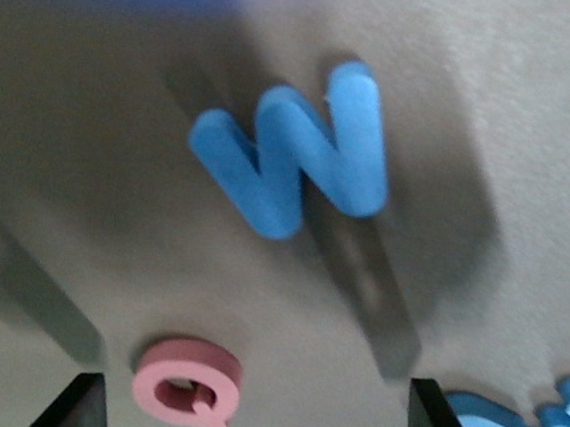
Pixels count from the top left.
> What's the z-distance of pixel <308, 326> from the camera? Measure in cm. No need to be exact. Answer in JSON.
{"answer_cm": 14}
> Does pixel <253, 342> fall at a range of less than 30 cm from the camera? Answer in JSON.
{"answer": true}
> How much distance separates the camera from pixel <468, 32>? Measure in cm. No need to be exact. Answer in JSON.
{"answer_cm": 10}
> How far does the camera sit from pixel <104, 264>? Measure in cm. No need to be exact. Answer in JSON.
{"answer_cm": 13}
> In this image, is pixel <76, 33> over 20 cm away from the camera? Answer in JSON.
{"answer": false}
